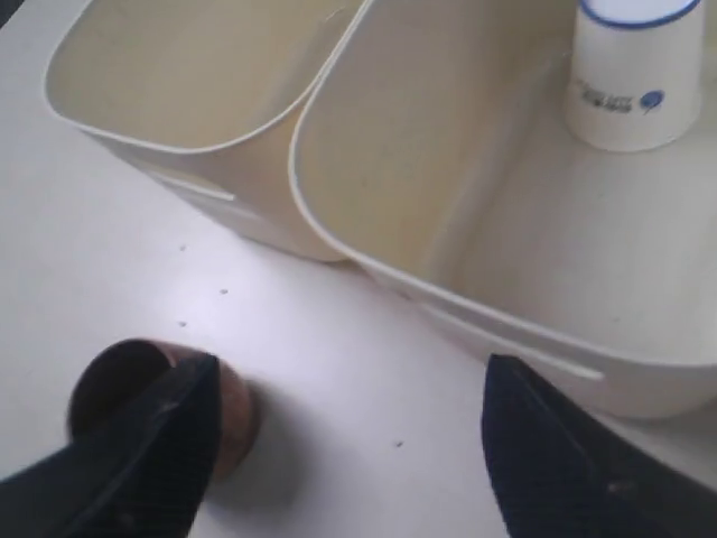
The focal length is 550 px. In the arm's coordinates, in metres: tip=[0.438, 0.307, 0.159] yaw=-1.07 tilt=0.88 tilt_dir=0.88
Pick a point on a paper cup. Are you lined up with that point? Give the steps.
Paper cup: at (633, 100)
Going straight down, the gripper lands at: (495, 458)
Offset right in the picture: about 0.089 m
Offset up in the picture: about 0.165 m
Picture right, in the arm's axes = (cos(yaw), sin(yaw)) = (cos(-1.07), sin(-1.07)) = (0.480, -0.877)
Picture up, in the arm's axes = (-sin(yaw), cos(yaw)) = (0.877, 0.480)
Move = offset right * picture right + offset up * picture up = 0.089 * (0.480, -0.877) + 0.165 * (0.877, 0.480) = (0.187, 0.001) m
Target = tip + move = (0.438, 0.307) + (0.187, 0.001) = (0.625, 0.308) m
Distance to move = sqrt(0.187^2 + 0.001^2) = 0.187 m
Lined up (within 0.02 m)? 0.187 >= 0.02, so no
